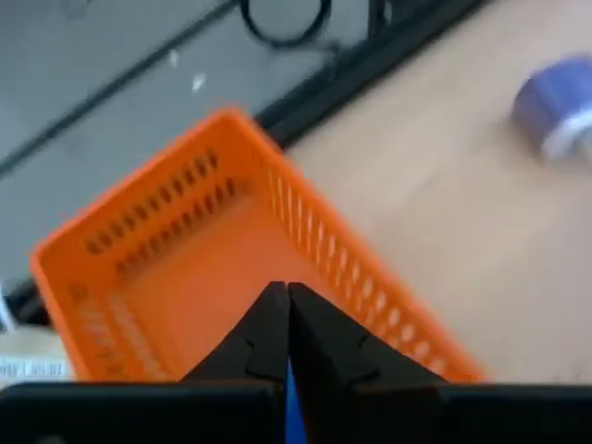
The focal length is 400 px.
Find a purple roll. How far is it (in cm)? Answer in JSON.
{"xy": [571, 105], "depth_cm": 16.8}
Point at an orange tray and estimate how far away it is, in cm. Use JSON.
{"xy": [220, 246], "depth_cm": 21.1}
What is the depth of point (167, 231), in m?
0.209
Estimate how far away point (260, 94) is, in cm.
127.4
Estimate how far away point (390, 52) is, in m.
0.216
